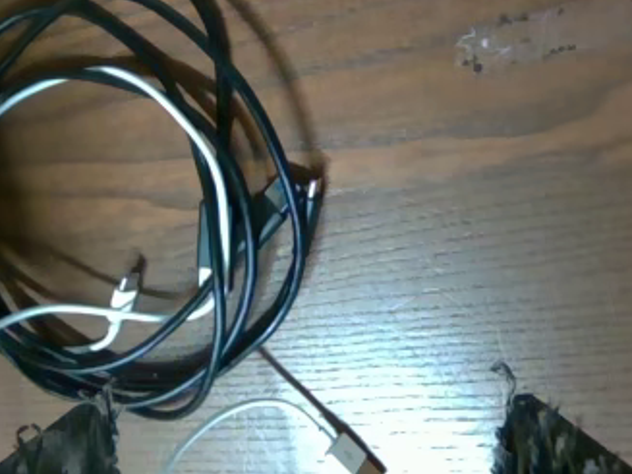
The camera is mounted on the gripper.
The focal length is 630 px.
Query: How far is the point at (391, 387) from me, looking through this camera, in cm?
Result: ~25.0 centimetres
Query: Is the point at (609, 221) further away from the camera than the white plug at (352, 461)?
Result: no
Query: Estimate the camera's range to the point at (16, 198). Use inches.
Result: ~10.8 inches
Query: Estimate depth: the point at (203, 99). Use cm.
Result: ~24.2 centimetres
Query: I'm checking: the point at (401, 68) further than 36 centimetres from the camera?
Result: no
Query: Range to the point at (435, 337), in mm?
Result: ~241 millimetres
